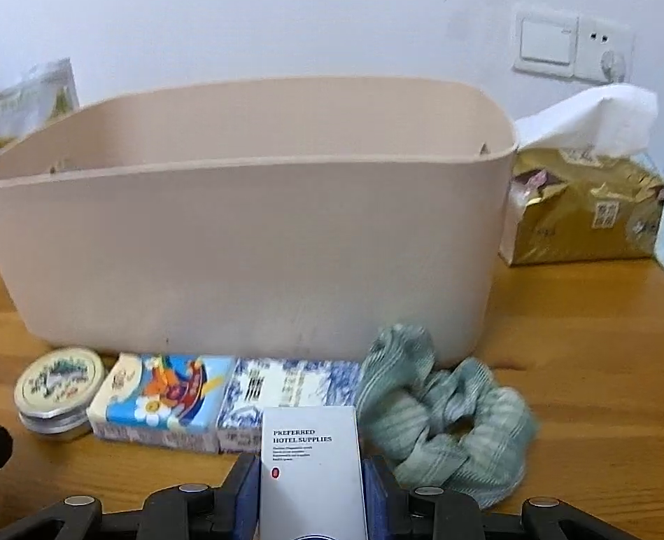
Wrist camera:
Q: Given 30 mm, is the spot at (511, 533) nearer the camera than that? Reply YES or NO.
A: NO
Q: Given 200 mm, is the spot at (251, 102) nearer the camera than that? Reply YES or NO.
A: NO
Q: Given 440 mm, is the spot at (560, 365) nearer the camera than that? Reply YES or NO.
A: YES
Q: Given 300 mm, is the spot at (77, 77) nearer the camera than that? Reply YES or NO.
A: NO
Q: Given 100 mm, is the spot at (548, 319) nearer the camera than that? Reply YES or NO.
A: NO
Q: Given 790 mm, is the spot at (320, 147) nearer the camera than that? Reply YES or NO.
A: YES
